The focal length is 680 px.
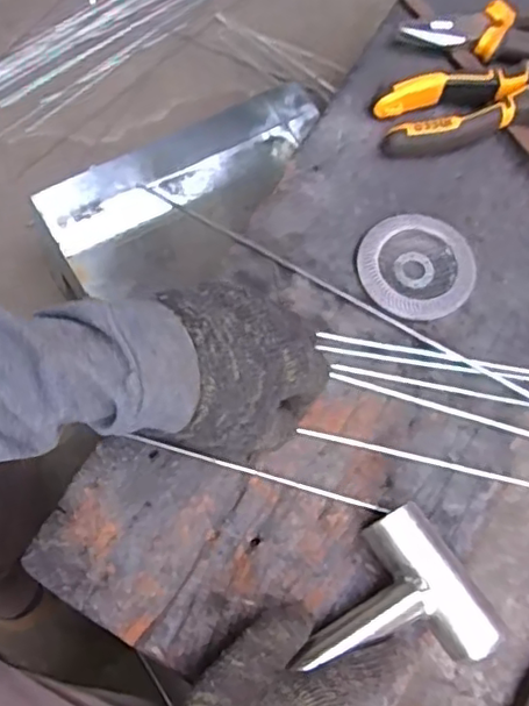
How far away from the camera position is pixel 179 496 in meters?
0.434

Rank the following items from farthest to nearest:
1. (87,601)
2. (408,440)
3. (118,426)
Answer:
(408,440) > (87,601) > (118,426)

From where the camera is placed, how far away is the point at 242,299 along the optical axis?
0.391 metres

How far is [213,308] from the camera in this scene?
0.379 meters

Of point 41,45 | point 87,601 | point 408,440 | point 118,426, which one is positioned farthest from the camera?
point 41,45

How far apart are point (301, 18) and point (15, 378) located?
1.076m

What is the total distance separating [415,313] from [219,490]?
18.9 centimetres

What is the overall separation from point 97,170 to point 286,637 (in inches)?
26.20

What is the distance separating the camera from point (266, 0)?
122.8 cm

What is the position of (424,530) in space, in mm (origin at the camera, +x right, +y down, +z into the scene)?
(94, 108, 407)

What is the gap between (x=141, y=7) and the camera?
3.924 feet

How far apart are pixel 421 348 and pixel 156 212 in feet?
1.746

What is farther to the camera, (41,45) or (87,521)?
(41,45)

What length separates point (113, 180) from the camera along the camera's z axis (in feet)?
2.904

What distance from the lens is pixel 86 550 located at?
0.408 metres

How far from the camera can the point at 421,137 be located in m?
0.556

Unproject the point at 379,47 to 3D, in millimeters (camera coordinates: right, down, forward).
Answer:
(85, -237, 620)

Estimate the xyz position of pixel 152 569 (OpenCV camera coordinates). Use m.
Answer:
(-0.071, 0.139, 0.410)

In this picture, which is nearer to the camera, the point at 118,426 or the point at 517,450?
the point at 118,426

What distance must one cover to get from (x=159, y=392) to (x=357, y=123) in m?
0.334

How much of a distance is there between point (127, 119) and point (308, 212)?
648mm

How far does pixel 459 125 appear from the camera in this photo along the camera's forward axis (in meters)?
0.555
